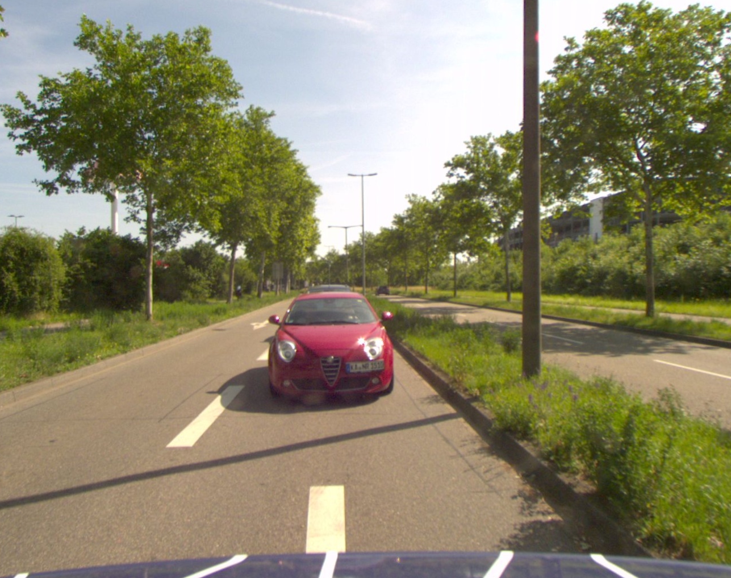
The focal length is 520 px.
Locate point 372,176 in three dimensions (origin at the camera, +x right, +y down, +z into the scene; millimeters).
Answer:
(282, -8810, 40869)

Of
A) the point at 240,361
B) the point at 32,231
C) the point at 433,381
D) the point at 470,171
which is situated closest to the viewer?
the point at 433,381

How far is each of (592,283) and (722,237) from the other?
1068cm

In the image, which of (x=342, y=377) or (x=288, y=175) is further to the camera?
(x=288, y=175)

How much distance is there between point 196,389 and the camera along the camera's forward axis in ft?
27.6

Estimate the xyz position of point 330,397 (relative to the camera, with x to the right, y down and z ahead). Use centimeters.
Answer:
(-48, 137, 650)

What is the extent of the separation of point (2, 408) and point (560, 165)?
1813cm

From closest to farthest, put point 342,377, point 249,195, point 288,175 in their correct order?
point 342,377 → point 249,195 → point 288,175

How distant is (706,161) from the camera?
53.4ft

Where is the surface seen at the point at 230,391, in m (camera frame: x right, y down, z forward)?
(-2.22, 1.65, 8.16)

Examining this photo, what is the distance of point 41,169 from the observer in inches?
613

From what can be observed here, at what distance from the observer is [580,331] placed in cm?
1822

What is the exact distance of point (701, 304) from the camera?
29938 millimetres

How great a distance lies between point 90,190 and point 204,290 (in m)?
35.0

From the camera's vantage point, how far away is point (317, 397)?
21.9 feet

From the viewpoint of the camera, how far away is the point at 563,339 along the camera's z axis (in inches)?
636

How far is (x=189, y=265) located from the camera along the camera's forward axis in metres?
53.6

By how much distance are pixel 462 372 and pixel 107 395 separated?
555cm

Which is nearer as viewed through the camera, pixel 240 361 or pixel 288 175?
pixel 240 361

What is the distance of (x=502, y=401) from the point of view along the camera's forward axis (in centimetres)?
609

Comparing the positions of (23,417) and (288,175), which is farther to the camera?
(288,175)

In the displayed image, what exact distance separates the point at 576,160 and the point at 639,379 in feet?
36.5

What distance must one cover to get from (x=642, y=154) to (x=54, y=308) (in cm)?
2465
